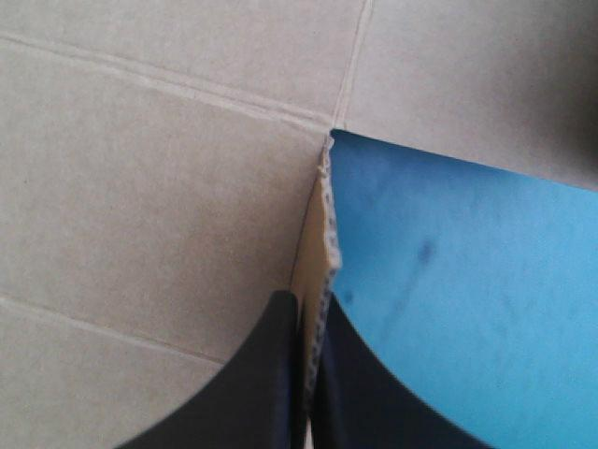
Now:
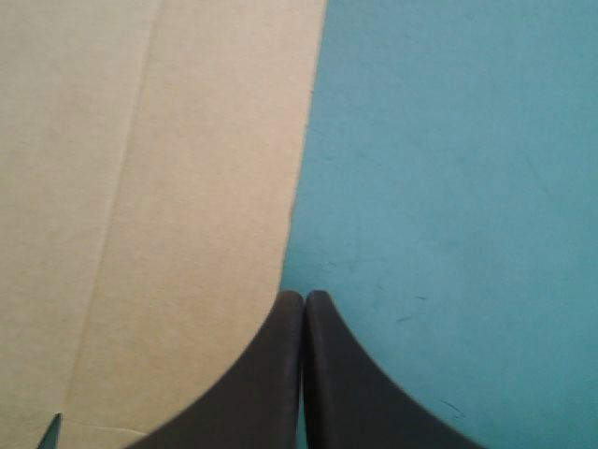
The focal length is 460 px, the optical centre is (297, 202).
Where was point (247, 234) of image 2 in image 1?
out of view
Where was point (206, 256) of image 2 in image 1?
out of view
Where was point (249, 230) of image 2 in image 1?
out of view
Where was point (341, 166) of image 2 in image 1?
out of view
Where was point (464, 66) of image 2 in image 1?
out of view
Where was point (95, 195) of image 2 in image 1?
out of view
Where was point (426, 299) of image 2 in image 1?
out of view
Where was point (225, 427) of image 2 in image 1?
on the gripper
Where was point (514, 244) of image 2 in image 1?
out of view
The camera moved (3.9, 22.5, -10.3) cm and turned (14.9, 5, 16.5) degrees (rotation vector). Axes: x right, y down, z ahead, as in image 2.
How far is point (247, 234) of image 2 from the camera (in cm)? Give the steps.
Same point in image 1: out of view, so can't triangulate
Depth by eye: about 26.3 cm
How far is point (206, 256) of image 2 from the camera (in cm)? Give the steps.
Same point in image 1: out of view, so can't triangulate
Depth by eye: about 25.9 cm
